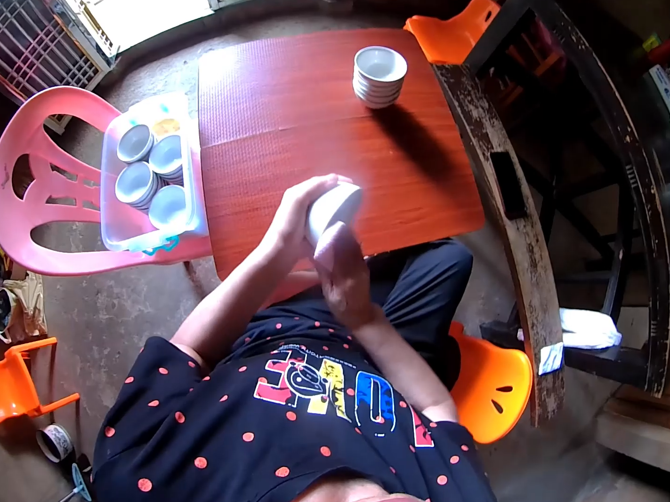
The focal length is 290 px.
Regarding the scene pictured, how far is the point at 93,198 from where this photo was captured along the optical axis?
0.519m

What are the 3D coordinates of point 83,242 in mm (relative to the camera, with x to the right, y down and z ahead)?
(-1219, -32, 1007)

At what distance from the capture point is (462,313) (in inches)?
46.39

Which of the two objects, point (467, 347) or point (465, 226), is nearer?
point (465, 226)

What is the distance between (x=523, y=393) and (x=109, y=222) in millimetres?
1091

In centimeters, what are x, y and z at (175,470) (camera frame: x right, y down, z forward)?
(-10.9, 15.4, 13.4)

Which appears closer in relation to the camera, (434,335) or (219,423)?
(219,423)

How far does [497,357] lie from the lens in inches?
28.22

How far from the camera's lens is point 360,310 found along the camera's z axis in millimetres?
378

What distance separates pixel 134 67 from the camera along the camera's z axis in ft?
3.584

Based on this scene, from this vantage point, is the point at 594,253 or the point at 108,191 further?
the point at 594,253

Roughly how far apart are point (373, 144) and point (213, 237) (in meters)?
0.377

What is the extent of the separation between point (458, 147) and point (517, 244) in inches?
11.23

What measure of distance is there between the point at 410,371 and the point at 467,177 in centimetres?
43.9

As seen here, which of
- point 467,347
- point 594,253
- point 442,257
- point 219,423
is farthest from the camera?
point 594,253

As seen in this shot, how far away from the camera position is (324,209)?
335mm

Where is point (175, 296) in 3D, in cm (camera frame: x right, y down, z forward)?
(-65.1, 18.8, 104.5)

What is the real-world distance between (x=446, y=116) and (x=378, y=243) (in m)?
0.360

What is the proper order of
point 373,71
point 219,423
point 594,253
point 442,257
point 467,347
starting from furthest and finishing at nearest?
1. point 594,253
2. point 467,347
3. point 442,257
4. point 373,71
5. point 219,423

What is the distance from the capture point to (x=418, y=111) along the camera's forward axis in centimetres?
58.7

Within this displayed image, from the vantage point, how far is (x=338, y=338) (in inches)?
17.94

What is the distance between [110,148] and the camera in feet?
1.598

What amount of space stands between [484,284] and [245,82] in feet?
3.855
